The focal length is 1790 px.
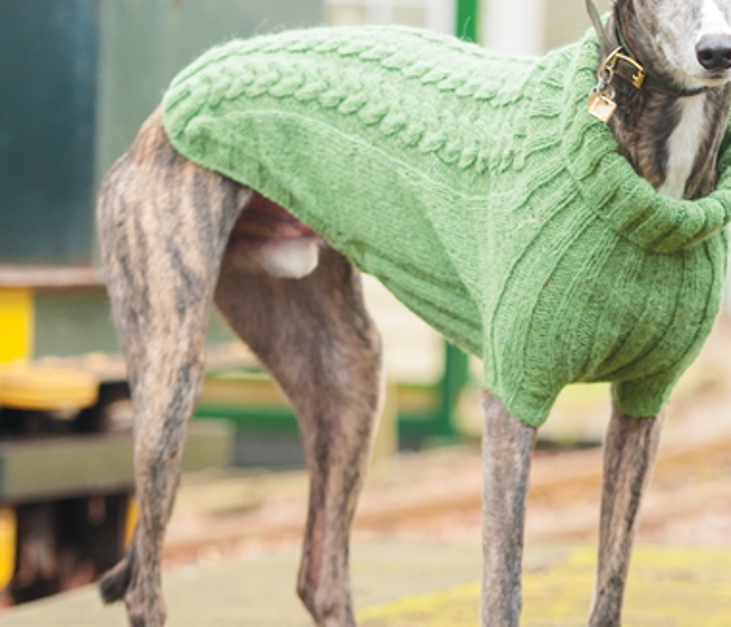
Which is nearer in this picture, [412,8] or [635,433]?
[635,433]

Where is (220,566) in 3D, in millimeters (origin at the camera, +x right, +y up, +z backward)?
(-513, -895, -6326)

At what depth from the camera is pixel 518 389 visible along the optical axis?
135 inches

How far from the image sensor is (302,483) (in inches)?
383

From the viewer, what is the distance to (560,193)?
3.35m

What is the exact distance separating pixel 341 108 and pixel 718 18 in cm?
95

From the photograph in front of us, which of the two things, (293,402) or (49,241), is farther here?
(49,241)

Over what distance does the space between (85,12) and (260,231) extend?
6.84 feet

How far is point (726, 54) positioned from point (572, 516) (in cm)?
621

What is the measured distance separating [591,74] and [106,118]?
9.36 feet

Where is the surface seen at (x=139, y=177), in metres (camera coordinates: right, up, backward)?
(-0.51, 0.30, -4.00)

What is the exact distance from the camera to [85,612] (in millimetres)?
5368

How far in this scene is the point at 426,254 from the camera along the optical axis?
3.72 metres

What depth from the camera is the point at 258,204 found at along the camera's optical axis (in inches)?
163

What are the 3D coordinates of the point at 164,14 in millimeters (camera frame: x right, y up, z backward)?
(-704, 1049, -6252)

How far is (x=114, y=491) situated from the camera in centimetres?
637

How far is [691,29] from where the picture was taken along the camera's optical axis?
3.12 m

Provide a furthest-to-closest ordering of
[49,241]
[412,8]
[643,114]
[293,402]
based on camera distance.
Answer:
[412,8] → [49,241] → [293,402] → [643,114]

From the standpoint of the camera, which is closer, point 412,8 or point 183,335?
point 183,335

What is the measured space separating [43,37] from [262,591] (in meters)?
1.99

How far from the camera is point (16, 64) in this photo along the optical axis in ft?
19.8

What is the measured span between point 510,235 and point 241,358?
3014mm

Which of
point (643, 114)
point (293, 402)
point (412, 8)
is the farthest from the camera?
point (412, 8)
